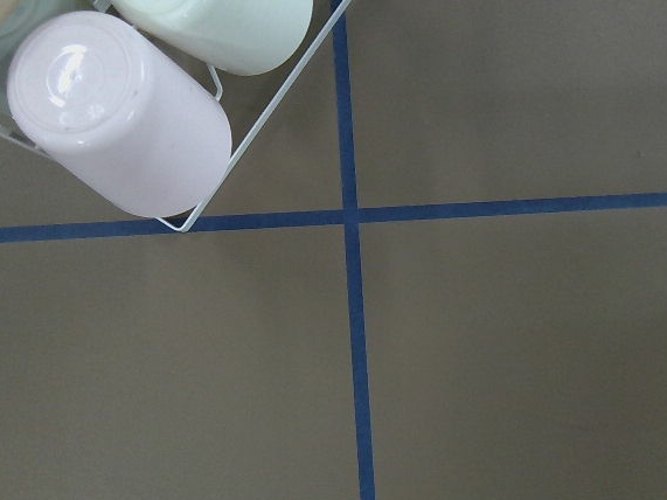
Can you tell if point (x=546, y=486) is closer to the camera than point (x=125, y=180)?
=> No
Point to the rack.
=> (x=277, y=101)
